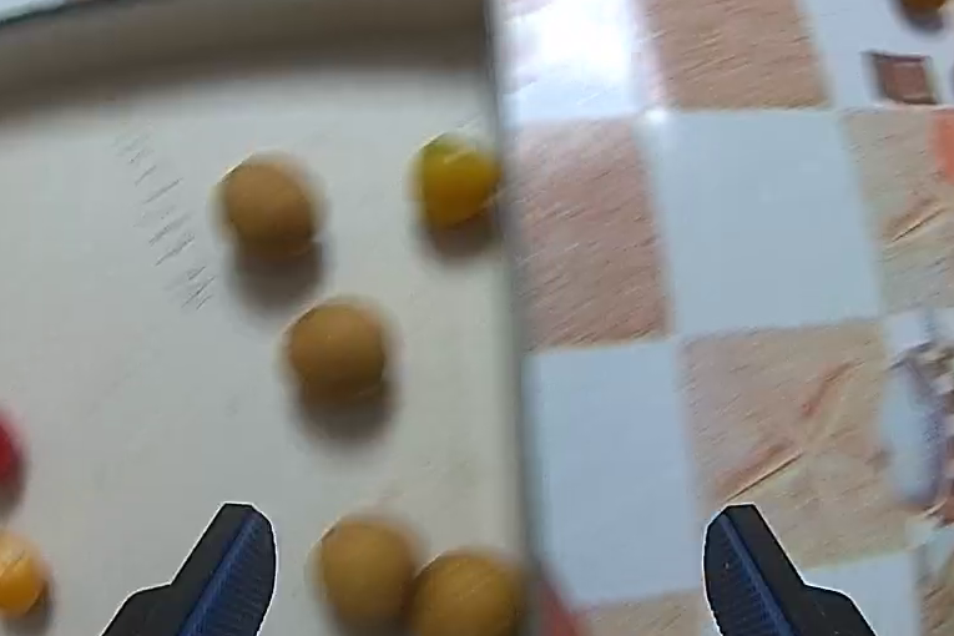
**Does a 10 millimetres opening suffice to grasp the yellow cherry tomato at (457, 181) across its width? True or false?**
False

**Depth to the yellow cherry tomato at (457, 181), please. A rough figure will do. Say it as you would aloud.**
One hundred ninety-one millimetres

